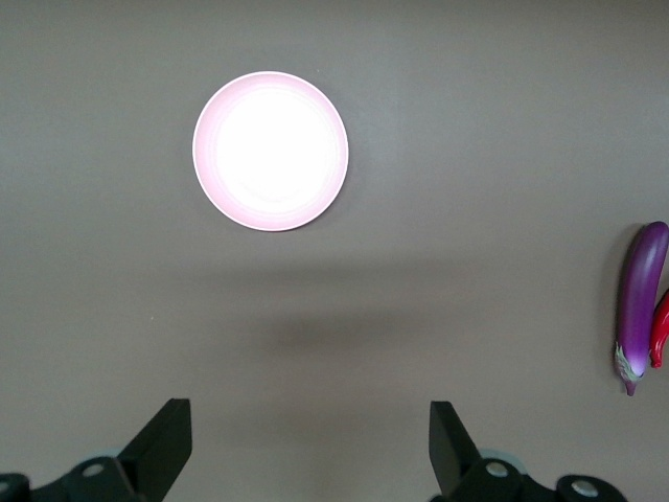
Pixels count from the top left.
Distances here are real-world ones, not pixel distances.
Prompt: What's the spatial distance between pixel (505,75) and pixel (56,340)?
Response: 714 millimetres

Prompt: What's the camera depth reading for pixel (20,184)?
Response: 537 millimetres

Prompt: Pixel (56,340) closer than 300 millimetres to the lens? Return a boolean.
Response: False

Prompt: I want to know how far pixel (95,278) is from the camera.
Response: 559 millimetres

